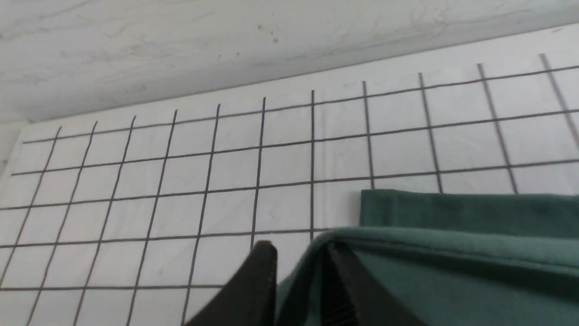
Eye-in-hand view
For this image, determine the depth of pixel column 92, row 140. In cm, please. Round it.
47 cm.
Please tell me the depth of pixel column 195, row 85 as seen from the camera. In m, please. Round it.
0.47 m.
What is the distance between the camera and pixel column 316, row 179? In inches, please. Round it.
14 in.
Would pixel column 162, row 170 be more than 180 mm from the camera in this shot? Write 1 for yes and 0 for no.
1
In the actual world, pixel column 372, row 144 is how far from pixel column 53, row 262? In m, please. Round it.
0.32 m.
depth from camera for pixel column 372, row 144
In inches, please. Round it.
14 in.
